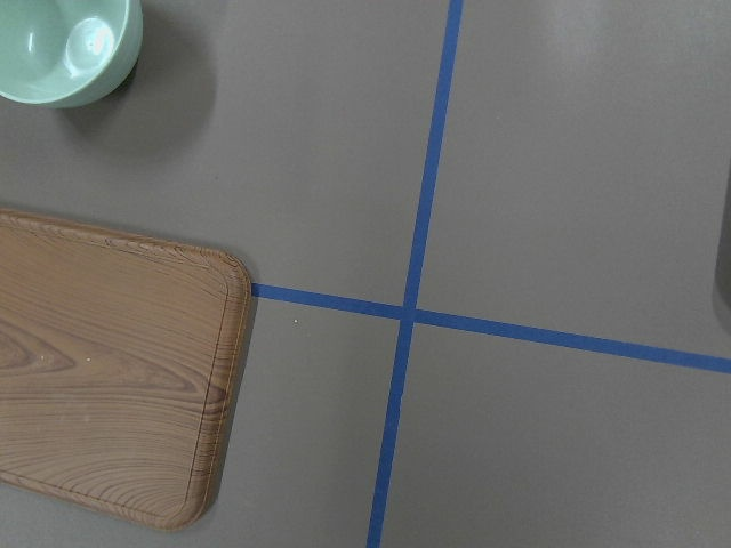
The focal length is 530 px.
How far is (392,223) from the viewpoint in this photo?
0.393m

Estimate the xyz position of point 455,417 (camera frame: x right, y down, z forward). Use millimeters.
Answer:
(64, 101, 383)

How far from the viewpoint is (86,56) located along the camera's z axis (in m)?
0.427

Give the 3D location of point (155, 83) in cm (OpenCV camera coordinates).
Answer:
(-16.6, -15.3, 42.0)

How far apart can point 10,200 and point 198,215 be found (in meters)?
0.162

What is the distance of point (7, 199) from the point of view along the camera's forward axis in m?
0.433

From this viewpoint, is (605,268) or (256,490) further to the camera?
(256,490)

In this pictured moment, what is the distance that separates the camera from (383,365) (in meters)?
0.390

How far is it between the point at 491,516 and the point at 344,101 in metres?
0.322

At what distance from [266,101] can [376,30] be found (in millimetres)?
98

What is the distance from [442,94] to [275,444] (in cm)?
28.9

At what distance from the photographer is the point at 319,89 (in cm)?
40.4

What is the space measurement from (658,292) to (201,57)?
382 mm

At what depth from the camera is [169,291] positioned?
400 millimetres

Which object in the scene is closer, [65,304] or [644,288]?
[644,288]

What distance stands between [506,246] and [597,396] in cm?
12.3

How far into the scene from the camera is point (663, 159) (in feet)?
1.216

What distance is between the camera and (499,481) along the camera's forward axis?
377 mm

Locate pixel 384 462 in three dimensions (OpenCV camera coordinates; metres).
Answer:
(0.013, 0.136, 0.388)

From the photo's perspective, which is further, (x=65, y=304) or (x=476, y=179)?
(x=65, y=304)

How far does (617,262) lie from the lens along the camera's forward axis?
1.221ft
